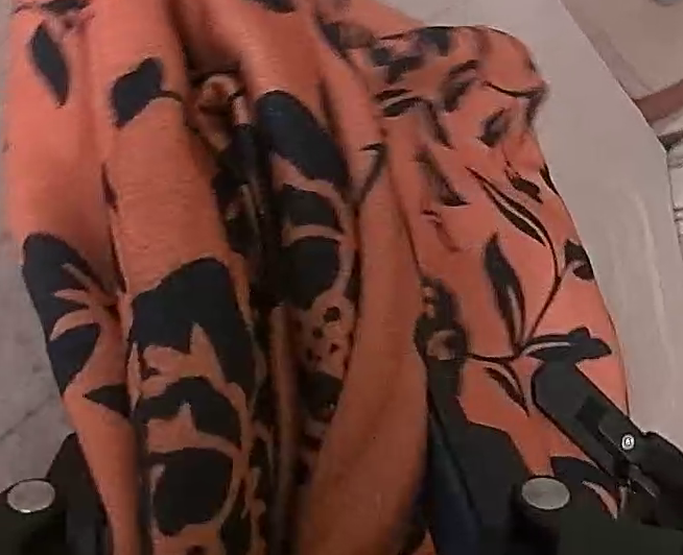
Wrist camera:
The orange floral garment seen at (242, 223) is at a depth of 9.3 centimetres.
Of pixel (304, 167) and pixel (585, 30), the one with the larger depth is pixel (585, 30).
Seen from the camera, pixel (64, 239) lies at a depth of 9.1 centimetres.
